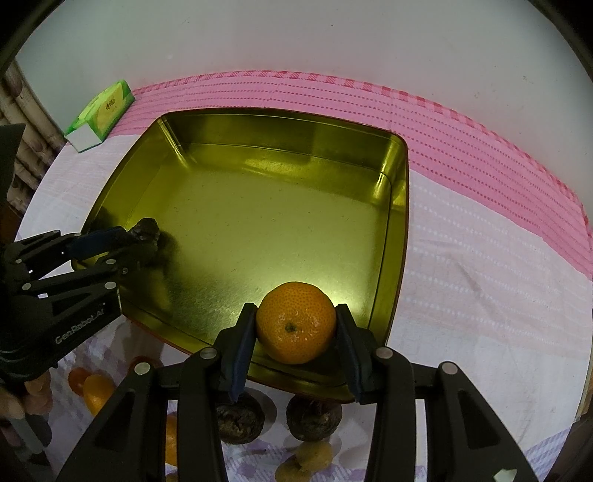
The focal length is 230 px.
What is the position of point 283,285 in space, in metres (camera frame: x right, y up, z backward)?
(-0.006, -0.016, -0.109)

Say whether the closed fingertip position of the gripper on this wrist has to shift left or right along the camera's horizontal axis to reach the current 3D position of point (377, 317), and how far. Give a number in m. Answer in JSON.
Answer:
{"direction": "right", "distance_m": 0.048}

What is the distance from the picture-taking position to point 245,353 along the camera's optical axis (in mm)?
84

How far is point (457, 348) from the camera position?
129 millimetres

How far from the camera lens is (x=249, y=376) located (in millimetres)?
95

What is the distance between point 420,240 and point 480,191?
11.4 cm

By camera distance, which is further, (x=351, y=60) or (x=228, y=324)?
(x=351, y=60)

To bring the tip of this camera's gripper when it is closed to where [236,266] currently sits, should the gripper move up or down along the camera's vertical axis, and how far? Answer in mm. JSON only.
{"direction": "up", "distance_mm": 26}

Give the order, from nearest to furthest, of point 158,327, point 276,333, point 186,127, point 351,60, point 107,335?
1. point 276,333
2. point 158,327
3. point 107,335
4. point 186,127
5. point 351,60

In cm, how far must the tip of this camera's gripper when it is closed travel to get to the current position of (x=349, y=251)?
6.3

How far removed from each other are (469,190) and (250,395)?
0.266m

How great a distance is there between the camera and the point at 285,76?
10.05 inches

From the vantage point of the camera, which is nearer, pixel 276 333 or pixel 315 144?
pixel 276 333

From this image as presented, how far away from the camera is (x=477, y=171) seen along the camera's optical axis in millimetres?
186

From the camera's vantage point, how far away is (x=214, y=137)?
0.199 metres

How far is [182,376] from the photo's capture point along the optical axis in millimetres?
62

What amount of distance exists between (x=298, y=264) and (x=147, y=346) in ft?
0.450

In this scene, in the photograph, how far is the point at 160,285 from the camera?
159 millimetres

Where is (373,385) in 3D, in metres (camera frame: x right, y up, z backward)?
(0.026, -0.045, -0.065)

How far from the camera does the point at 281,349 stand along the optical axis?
9.6 centimetres

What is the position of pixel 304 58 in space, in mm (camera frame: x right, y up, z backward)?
(13, 274, -237)

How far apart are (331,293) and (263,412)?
9.1cm

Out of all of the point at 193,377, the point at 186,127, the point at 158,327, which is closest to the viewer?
the point at 193,377

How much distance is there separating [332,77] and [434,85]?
144 mm

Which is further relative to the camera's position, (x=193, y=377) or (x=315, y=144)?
(x=315, y=144)

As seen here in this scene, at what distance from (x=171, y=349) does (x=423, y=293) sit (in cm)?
19.1

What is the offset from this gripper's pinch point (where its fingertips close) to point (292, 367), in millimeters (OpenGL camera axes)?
(-3, -38, -5)
